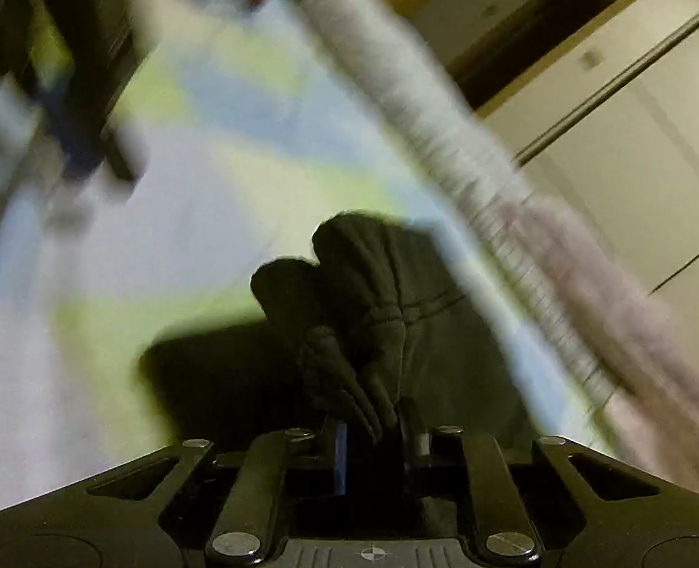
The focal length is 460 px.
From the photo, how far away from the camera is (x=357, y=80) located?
86.9cm

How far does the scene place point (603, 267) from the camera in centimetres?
82.7

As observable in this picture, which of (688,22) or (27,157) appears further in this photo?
(688,22)

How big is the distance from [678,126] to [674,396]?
1.69 m

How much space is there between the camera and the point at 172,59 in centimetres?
39.2

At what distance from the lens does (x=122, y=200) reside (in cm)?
23.1

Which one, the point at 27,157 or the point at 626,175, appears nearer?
the point at 27,157

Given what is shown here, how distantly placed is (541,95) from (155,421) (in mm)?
2223

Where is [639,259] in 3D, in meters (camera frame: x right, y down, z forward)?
(1.327, -0.121, 1.853)

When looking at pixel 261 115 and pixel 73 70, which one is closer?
pixel 73 70

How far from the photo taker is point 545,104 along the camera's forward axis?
193.2 centimetres

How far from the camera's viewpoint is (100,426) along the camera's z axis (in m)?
0.14

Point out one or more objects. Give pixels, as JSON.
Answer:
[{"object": "black garment", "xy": [374, 303]}]

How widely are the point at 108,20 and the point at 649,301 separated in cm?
104.3

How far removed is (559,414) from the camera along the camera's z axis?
0.63 m

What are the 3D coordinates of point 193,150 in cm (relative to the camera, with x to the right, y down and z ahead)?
(-11.7, -10.1, 32.8)

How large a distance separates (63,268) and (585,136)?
221.9 centimetres

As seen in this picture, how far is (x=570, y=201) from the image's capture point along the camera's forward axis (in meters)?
1.96
